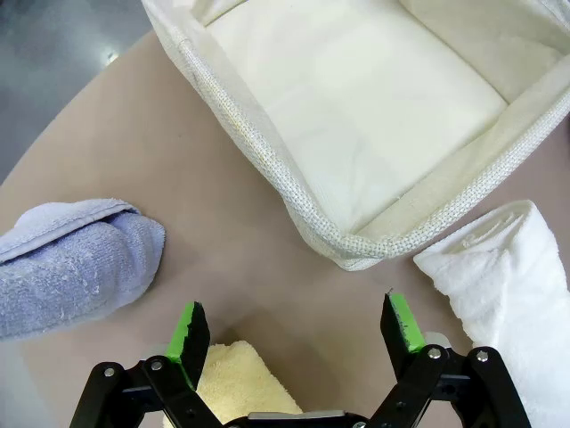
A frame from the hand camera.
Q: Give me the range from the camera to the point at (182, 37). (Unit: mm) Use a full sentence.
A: Along the camera's viewing axis, the point at (182, 37) is 136 millimeters out.
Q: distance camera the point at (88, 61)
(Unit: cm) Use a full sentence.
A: The estimated depth of the point at (88, 61) from the camera is 143.2 centimeters.
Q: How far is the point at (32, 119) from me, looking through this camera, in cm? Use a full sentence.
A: The z-distance from the camera to the point at (32, 119) is 146.0 centimeters.
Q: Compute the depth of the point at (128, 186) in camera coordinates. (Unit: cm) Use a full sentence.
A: In this image, the depth of the point at (128, 186) is roughly 27.6 centimeters.
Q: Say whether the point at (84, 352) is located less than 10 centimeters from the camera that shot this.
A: Nope
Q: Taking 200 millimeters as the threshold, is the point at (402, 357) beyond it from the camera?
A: Nope
